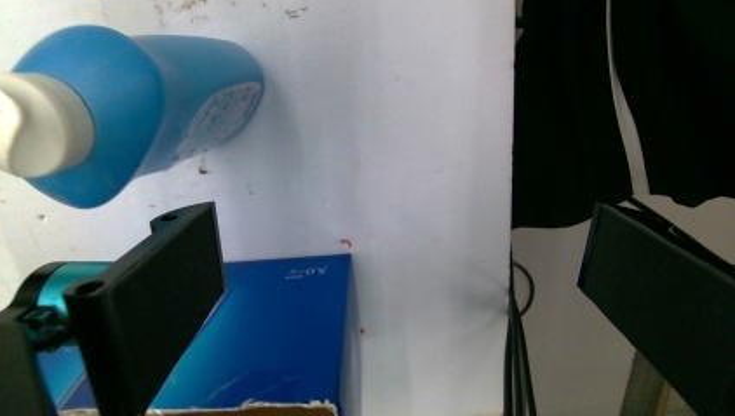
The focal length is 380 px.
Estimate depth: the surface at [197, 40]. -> 21.9 cm
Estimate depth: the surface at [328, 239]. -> 33.7 cm
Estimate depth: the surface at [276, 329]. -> 24.6 cm
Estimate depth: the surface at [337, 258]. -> 33.2 cm
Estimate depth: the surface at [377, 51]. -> 28.5 cm
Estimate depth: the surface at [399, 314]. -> 36.3 cm
